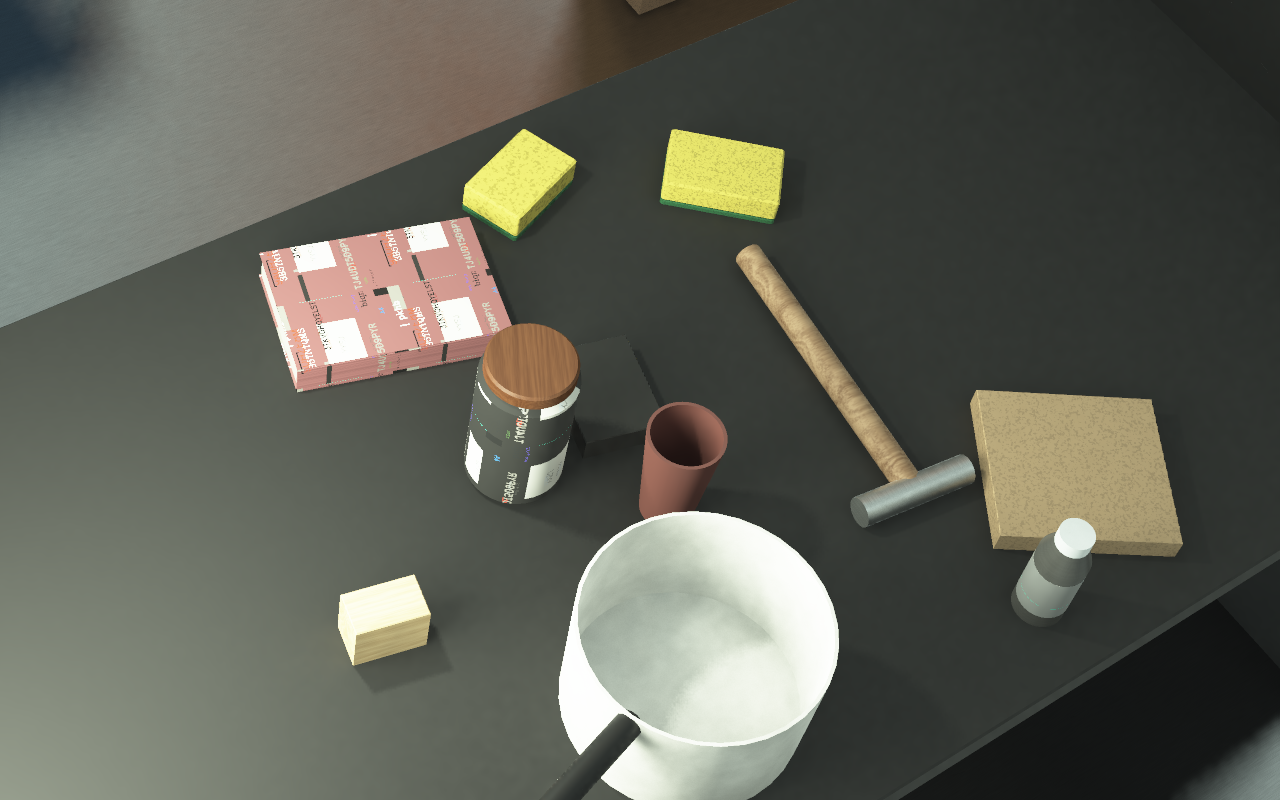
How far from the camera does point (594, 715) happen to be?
5.372ft

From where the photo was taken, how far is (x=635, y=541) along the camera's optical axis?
1709 millimetres

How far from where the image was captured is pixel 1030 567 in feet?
5.90

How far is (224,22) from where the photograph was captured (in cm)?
291.6

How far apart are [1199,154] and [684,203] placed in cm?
53.3

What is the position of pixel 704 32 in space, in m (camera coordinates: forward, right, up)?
(3.041, 0.088, 0.502)

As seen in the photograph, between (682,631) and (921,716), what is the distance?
201 mm

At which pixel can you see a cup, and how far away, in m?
(682, 446), 1.817 m

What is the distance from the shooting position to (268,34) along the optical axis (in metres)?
2.92

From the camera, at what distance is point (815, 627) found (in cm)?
170.8

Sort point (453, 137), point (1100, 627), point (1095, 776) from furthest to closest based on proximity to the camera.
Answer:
point (453, 137)
point (1095, 776)
point (1100, 627)

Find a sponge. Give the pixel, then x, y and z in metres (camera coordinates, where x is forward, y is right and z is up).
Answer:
(722, 176), at (2.030, 0.075, 0.204)

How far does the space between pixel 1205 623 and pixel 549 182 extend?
41.68 inches

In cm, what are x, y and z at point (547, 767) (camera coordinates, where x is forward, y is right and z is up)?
(169.0, -7.0, -27.9)

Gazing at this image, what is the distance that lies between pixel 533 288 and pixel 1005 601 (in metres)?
0.49

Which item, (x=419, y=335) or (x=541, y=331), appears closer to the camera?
(x=541, y=331)

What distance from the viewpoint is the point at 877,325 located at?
1994 millimetres

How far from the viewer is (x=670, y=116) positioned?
2.11 m

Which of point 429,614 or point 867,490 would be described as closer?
point 429,614
